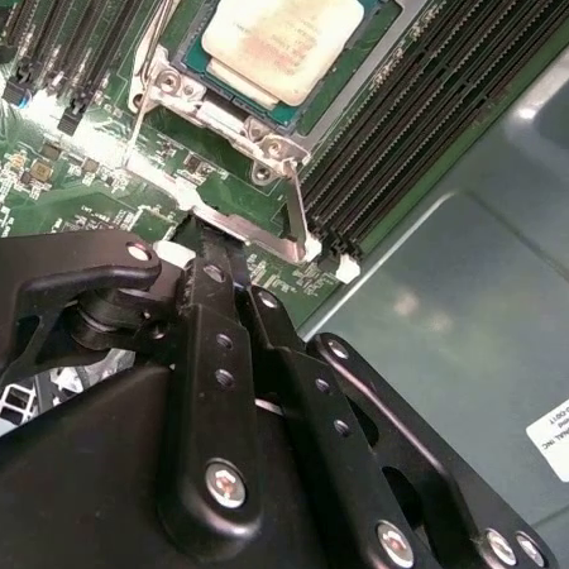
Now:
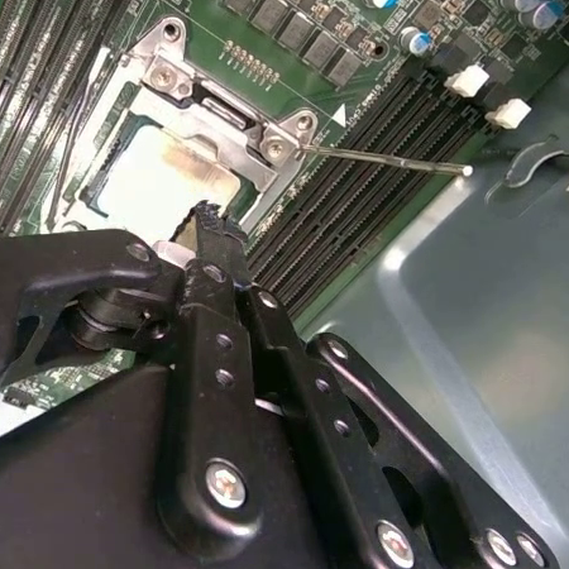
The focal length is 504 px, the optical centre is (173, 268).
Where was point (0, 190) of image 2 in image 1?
[89, 35]
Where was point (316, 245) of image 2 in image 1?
[437, 99]
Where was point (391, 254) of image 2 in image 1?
[521, 109]
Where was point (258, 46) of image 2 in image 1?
out of view
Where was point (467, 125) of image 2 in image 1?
out of view
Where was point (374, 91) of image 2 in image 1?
out of view
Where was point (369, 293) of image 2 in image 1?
[497, 153]
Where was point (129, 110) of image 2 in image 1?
out of view
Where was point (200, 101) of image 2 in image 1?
out of view
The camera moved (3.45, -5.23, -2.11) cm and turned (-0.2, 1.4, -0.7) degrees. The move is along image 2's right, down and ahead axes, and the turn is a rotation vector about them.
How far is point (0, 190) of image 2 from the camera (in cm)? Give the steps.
Match in image 1: (89, 35)
Lens distortion: small
With the camera's turn undone = (89, 35) rotated by (0.2, -1.4, 0.7) degrees = (79, 31)
Parallax in y = 31 - 190 = -159 px
Pixels from centre = 31 - 268 = -237 px
Depth = (focal length · move down - pixels from centre · move ahead) / parallax = (504 · (-5.23) - (-237) · (-2.11)) / (-159) = (-2635.92 - 500.07) / (-159) = -3135.99 / (-159) = 19.7 cm
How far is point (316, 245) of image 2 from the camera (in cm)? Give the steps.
Match in image 1: (437, 99)
Lens distortion: small
With the camera's turn undone = (437, 99) rotated by (0.2, -1.4, 0.7) degrees = (424, 102)
Parallax in y = 102 - 245 = -143 px
Pixels from centre = 102 - 268 = -166 px
Depth = (focal length · move down - pixels from centre · move ahead) / parallax = (504 · (-5.23) - (-166) · (-2.11)) / (-143) = (-2635.92 - 350.26) / (-143) = -2986.18 / (-143) = 20.9 cm
